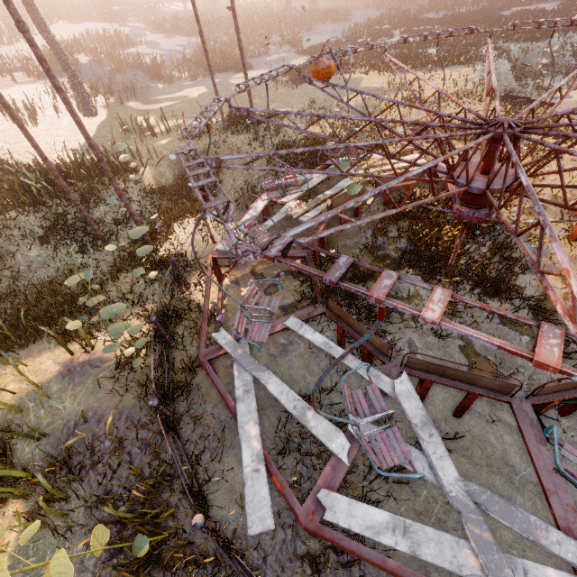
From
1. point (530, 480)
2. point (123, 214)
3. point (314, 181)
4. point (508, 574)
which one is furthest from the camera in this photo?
point (123, 214)

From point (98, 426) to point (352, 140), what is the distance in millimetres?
13599

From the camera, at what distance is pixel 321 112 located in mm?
15359

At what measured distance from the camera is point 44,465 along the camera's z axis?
5.35 m

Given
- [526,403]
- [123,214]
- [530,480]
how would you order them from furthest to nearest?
[123,214], [530,480], [526,403]

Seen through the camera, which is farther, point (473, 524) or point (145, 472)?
point (145, 472)

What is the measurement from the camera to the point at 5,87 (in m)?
20.4

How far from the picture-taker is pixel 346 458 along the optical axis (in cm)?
403

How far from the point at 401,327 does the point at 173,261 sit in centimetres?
602

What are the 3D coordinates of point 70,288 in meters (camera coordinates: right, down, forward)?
(-6.80, -0.01, 9.02)

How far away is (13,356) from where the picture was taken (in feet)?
24.2

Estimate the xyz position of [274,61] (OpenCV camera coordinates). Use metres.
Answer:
(-1.27, -20.59, 26.20)

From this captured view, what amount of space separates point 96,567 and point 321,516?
11.7 feet

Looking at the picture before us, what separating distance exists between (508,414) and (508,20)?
113ft

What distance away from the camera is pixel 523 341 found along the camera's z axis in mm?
5703

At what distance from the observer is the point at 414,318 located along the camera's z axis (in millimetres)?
6465

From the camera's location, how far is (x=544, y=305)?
646 centimetres

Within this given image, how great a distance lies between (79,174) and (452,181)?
491 inches

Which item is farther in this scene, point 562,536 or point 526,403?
point 526,403

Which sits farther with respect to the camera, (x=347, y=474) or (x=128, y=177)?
(x=128, y=177)

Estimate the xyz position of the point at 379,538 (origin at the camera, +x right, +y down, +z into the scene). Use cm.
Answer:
(107, 297, 342)

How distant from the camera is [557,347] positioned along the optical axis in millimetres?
1320

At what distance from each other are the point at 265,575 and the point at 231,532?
2.31ft
